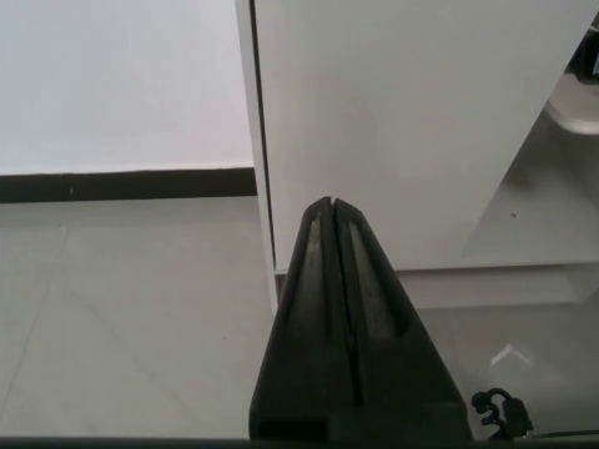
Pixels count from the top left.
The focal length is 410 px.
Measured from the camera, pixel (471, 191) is 343 mm away.
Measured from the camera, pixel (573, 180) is 484 mm away.
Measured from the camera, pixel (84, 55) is 453 mm away.
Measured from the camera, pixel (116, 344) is 490 mm away.
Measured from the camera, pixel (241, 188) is 612 mm away.
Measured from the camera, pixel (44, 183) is 580 mm away.
